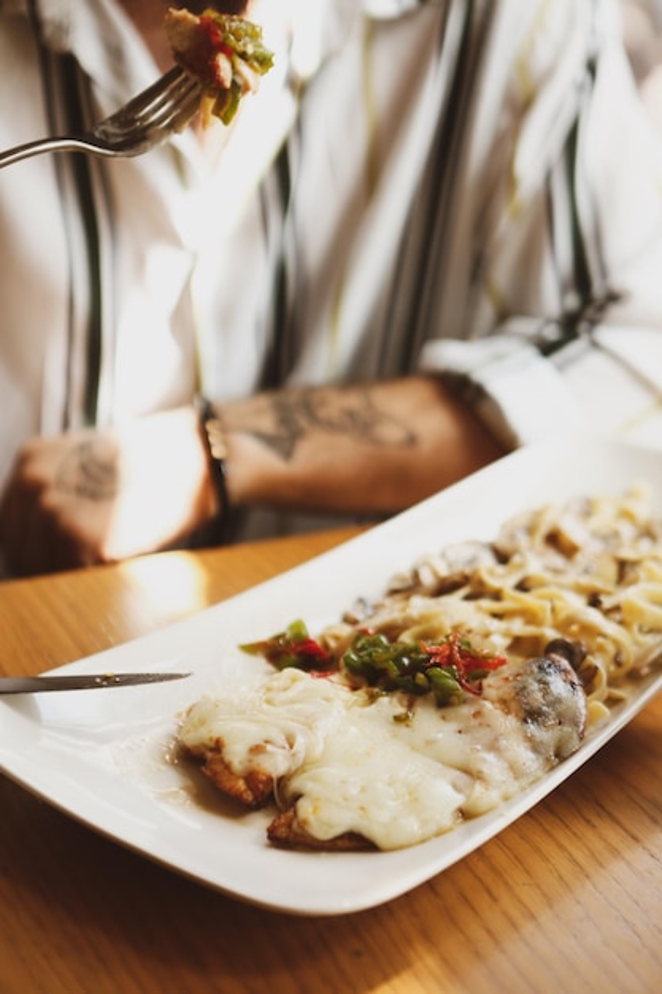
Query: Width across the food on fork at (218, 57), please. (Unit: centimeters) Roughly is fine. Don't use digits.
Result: Three centimetres
